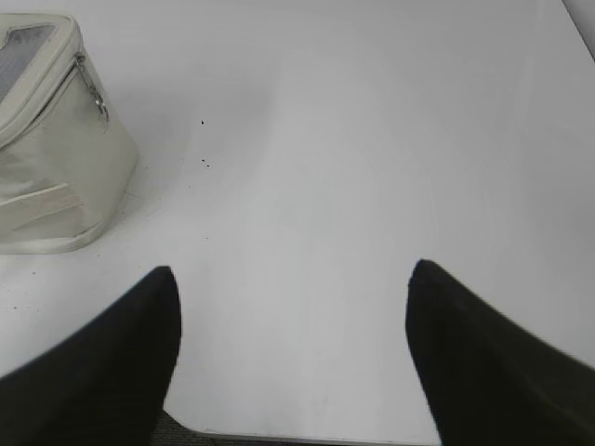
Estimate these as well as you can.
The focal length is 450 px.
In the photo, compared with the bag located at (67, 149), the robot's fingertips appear lower.
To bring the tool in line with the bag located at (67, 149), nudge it left.
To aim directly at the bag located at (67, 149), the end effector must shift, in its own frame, down.
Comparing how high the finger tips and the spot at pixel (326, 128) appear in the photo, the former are lower.
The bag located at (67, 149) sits 357 millimetres from the camera.
